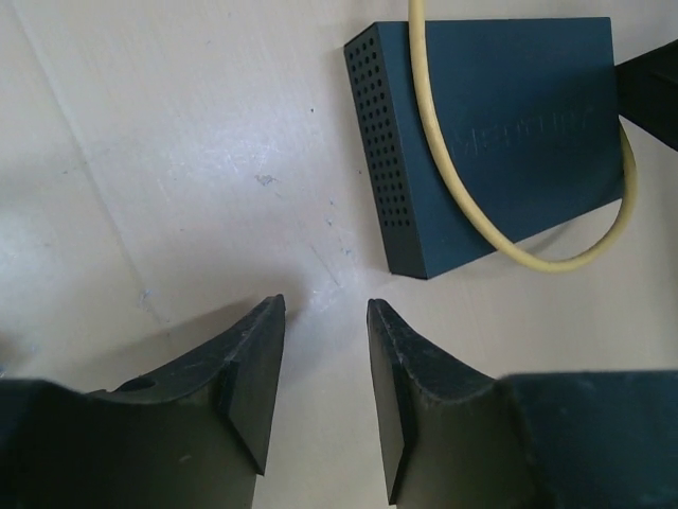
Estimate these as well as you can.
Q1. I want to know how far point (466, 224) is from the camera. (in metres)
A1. 0.174 metres, roughly.

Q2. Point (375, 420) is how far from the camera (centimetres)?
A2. About 18.7 centimetres from the camera.

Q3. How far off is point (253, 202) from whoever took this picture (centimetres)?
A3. Roughly 15.2 centimetres.

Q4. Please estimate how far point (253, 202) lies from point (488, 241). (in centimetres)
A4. roughly 9.8 centimetres

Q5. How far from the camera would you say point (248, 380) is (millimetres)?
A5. 94 millimetres from the camera.

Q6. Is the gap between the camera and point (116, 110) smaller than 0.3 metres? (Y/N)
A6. Y

